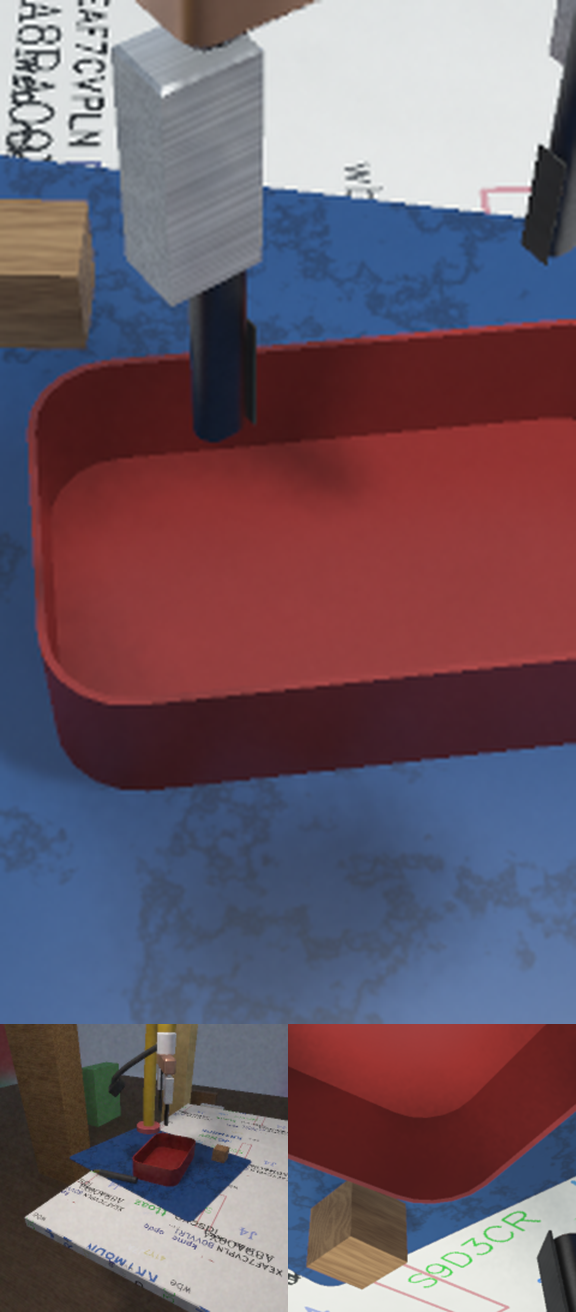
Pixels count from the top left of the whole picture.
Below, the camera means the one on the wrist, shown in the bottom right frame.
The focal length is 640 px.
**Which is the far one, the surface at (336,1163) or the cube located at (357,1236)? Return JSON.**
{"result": "cube located at (357,1236)"}

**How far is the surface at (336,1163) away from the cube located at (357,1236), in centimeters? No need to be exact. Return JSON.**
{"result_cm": 7}

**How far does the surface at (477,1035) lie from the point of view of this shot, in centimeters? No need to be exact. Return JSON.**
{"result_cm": 27}

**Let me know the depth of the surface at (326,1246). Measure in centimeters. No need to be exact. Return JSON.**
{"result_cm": 33}

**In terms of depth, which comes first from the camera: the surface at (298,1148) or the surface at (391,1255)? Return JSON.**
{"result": "surface at (298,1148)"}

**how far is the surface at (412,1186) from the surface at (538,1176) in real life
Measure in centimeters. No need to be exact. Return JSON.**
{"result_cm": 10}

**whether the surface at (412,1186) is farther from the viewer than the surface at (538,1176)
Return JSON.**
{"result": false}

